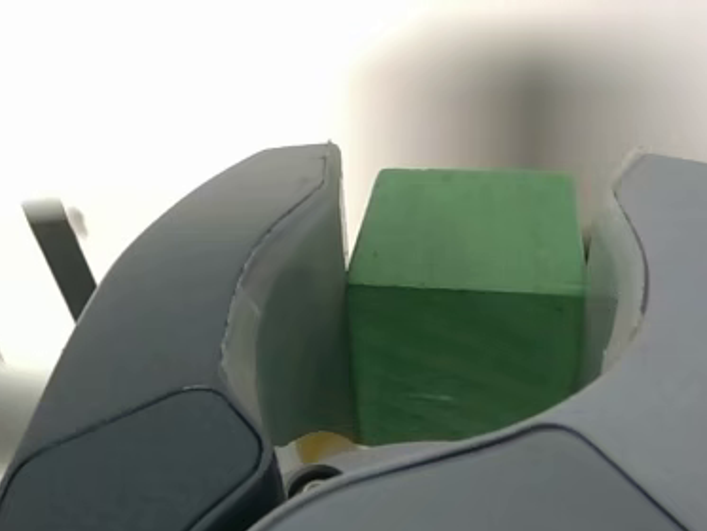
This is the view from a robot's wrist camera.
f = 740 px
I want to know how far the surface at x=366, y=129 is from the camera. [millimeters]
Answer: 288 mm.
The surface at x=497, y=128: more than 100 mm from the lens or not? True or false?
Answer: True.
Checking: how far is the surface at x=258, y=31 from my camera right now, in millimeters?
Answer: 270 mm.
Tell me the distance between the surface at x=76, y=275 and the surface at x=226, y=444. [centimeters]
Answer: 29.9 cm.
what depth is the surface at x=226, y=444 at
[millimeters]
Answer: 70 mm.
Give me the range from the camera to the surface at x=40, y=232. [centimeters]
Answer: 33.3 cm.
